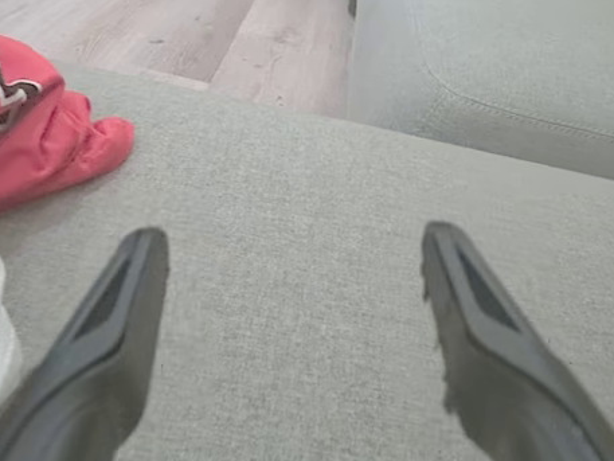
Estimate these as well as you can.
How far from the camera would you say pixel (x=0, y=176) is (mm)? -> 272 mm.
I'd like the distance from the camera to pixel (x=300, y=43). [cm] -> 156.6 cm.
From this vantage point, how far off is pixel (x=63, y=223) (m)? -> 0.288 m.
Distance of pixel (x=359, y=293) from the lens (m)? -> 0.286 m.
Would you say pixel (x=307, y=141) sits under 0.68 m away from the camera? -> Yes.
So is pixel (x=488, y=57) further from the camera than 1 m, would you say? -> No.
